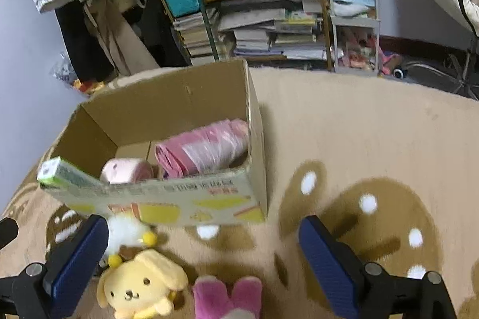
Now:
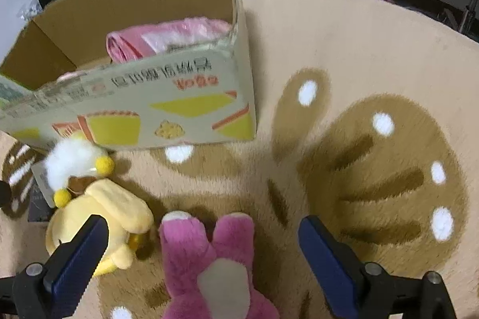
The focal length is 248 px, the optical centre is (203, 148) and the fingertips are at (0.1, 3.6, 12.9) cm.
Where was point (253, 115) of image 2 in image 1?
[264, 204]
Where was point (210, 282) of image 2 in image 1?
out of view
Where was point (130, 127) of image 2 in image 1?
[171, 213]
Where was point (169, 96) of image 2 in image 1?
[203, 197]
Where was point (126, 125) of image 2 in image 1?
[168, 211]
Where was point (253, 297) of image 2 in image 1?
out of view
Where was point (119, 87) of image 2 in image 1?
[168, 191]
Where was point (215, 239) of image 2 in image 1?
[233, 295]
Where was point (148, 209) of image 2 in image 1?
[184, 273]
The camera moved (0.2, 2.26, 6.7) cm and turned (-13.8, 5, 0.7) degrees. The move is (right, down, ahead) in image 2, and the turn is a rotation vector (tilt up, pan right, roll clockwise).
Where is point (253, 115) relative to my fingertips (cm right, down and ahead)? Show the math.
Match in image 1: (264, 204)
Lens distortion: too large to triangulate
Depth by eye ≈ 17.2 cm
Right of the camera = (x - centre x) * depth / focal length = (253 - 203) * 17.2 / 248 = 3.5 cm
Down from the camera = (y - centre y) * depth / focal length = (115 - 148) * 17.2 / 248 = -2.3 cm
From the fingertips = (right, down, depth) - fingertips = (3.5, -2.3, 17.2) - (0.1, 3.6, 12.9) = (3.4, -5.9, 4.3) cm
Between the fingers? no
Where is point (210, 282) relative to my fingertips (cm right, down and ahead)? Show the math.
Match in image 1: out of view, so can't triangulate
Depth by eye ≈ 12.6 cm
Right of the camera ≈ 0.4 cm
Down from the camera ≈ 7.6 cm
From the fingertips = (right, down, depth) - fingertips = (0.4, 7.6, 12.6) - (0.1, 3.6, 12.9) = (0.3, 4.0, -0.3) cm
Between the fingers? no
